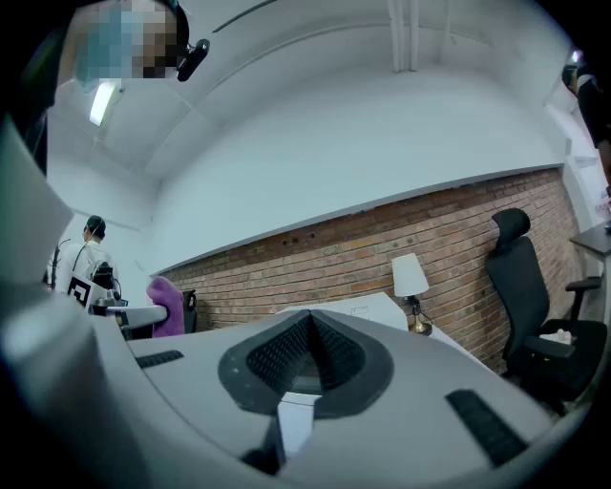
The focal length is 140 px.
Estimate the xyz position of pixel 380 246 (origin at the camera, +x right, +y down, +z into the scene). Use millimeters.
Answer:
(398, 39, 744)

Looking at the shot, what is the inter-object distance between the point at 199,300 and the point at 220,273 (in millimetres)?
431

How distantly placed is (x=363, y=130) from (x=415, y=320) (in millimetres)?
1121

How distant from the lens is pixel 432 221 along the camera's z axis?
0.665 meters

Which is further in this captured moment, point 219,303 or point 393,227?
point 219,303

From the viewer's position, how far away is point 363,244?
2.552ft

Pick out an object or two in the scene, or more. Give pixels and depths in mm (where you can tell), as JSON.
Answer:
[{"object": "microwave", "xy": [368, 309], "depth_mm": 347}, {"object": "cloth", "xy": [174, 321]}]

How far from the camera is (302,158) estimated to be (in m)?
0.878

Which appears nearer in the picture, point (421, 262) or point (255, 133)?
point (421, 262)

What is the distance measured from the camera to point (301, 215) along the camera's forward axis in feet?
2.577

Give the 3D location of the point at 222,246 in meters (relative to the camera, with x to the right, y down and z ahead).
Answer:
(-0.614, 0.051, 0.958)

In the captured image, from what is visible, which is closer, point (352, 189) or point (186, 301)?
point (352, 189)

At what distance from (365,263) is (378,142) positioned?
28.35 inches

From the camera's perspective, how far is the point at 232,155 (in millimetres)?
1177

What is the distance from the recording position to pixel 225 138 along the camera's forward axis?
1327 millimetres

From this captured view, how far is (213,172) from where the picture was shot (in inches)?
48.43

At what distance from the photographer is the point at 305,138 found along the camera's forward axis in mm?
909

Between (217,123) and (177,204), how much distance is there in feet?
3.726
